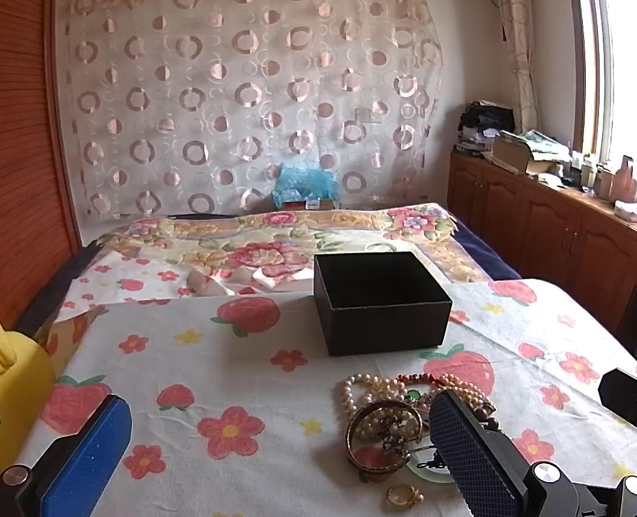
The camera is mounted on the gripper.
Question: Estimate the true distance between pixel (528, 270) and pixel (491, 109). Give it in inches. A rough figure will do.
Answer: around 41 inches

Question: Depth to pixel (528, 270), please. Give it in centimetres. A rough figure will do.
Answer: around 165 centimetres

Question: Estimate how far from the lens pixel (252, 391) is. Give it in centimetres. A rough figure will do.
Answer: around 31 centimetres

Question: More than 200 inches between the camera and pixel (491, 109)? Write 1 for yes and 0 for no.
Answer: 0

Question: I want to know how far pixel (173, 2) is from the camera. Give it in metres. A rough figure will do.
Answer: around 1.63 metres

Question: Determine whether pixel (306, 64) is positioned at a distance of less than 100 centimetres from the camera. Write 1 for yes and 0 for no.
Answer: 0

